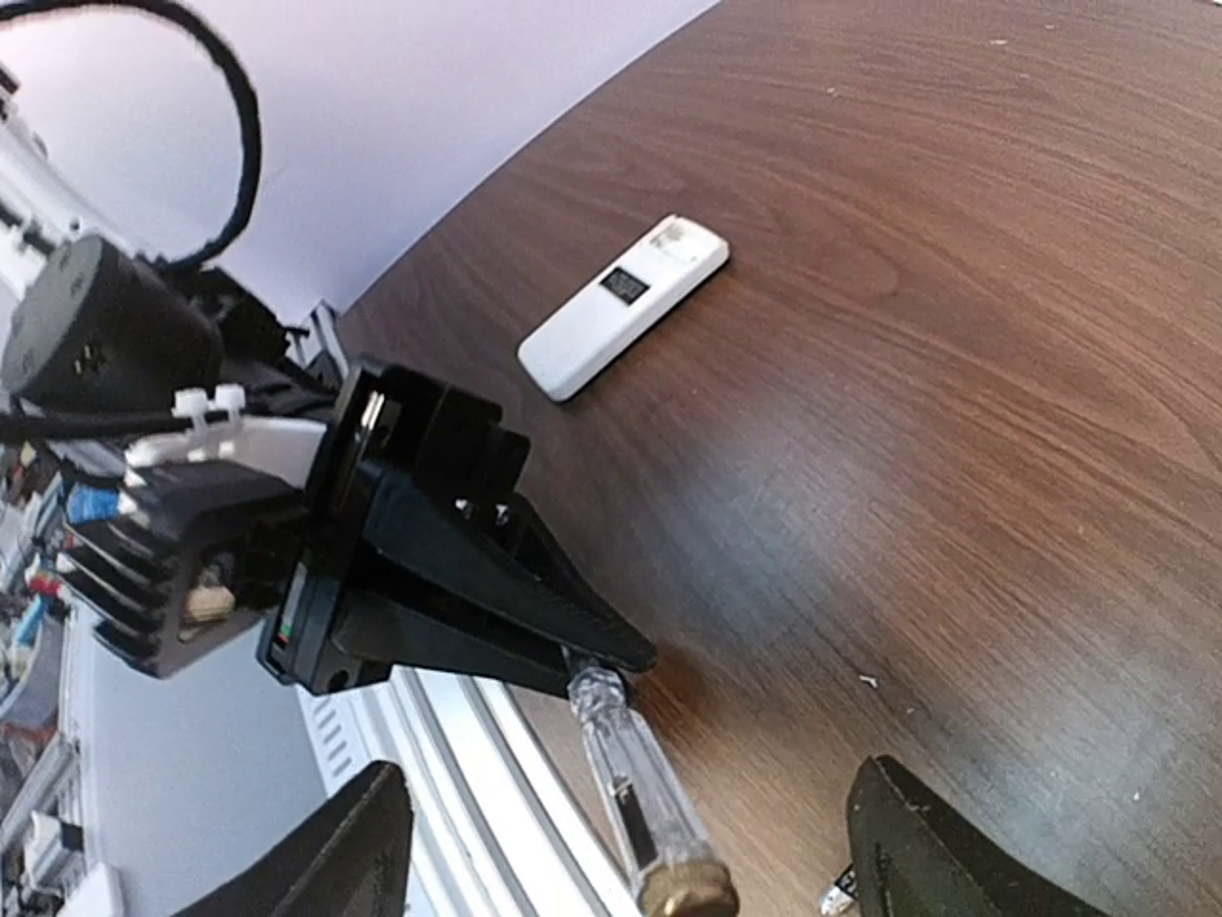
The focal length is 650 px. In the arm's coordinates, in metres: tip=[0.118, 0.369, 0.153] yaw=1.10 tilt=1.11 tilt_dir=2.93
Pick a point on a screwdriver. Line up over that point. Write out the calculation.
Screwdriver: pixel (680, 879)
Spot straight below the gripper: (638, 802)
Offset right in the picture ≈ 0.012 m
Offset up in the picture ≈ -0.013 m
Picture right, in the arm's axes = (cos(yaw), sin(yaw)) = (cos(1.10), sin(1.10)) = (0.454, 0.891)
Picture up, in the arm's axes = (-sin(yaw), cos(yaw)) = (-0.891, 0.454)
Move = offset right · picture right + offset up · picture up = 0.012 · (0.454, 0.891) + (-0.013) · (-0.891, 0.454) = (0.017, 0.005) m
New position = tip + move = (0.118, 0.369) + (0.017, 0.005) = (0.135, 0.374) m
Length of the move = √(0.017² + 0.005²) = 0.018 m
Lined up to begin with (within 0.02 m)? 0.018 < 0.02, so yes
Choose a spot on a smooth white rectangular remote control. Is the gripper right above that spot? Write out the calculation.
Smooth white rectangular remote control: pixel (617, 306)
Spot straight below the gripper: (638, 802)
Offset right in the picture ≈ -0.064 m
Offset up in the picture ≈ 0.267 m
Picture right, in the arm's axes = (cos(yaw), sin(yaw)) = (cos(1.10), sin(1.10)) = (0.454, 0.891)
Picture up, in the arm's axes = (-sin(yaw), cos(yaw)) = (-0.891, 0.454)
Move = offset right · picture right + offset up · picture up = -0.064 · (0.454, 0.891) + 0.267 · (-0.891, 0.454) = (-0.267, 0.064) m
New position = tip + move = (0.118, 0.369) + (-0.267, 0.064) = (-0.149, 0.433) m
Length of the move = √((-0.267)² + 0.064²) = 0.275 m
Lined up (within 0.02 m)? 0.275 ≥ 0.02, so no
